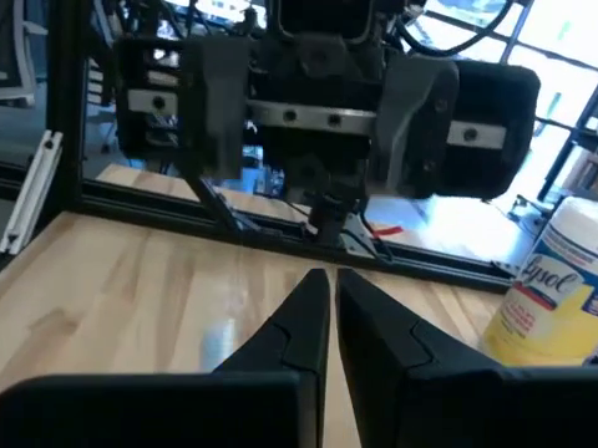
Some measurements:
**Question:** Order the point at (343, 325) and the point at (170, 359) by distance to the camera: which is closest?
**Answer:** the point at (343, 325)

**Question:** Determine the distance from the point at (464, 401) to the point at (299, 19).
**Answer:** approx. 17.4 centimeters

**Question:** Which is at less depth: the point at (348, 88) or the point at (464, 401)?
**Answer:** the point at (464, 401)

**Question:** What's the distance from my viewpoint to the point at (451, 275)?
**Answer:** approx. 63.0 centimeters

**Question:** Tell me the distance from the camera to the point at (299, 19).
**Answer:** approx. 17.8 centimeters

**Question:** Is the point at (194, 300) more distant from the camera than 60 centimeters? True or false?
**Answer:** false

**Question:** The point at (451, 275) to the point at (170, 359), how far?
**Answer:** approx. 44.2 centimeters

